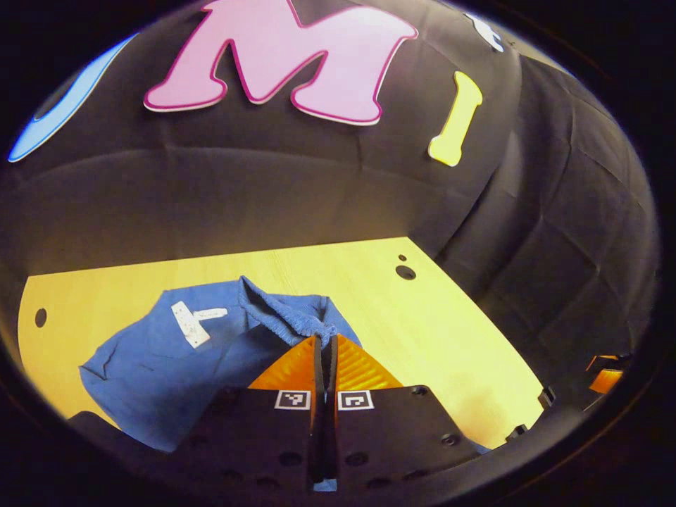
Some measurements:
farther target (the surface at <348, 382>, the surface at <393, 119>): the surface at <393, 119>
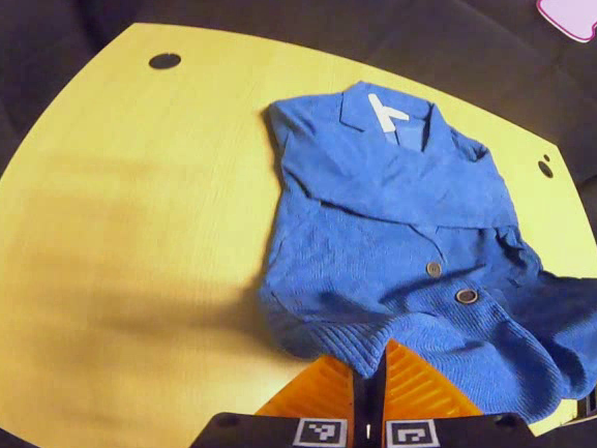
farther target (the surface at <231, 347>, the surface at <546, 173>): the surface at <546, 173>
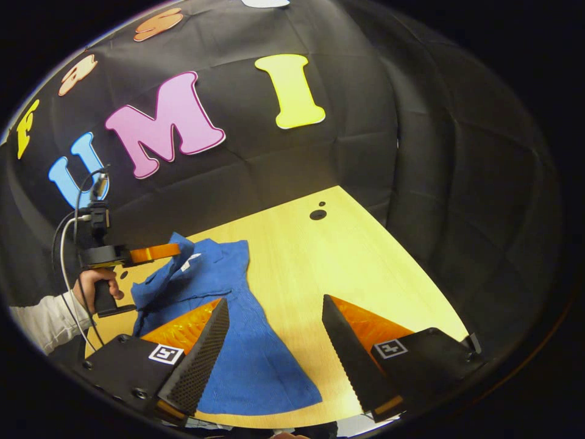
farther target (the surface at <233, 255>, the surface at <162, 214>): the surface at <162, 214>
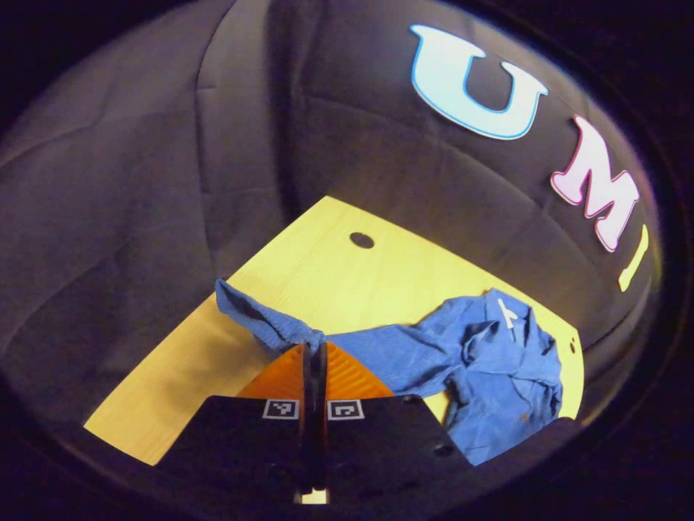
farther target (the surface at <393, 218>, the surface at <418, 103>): the surface at <393, 218>
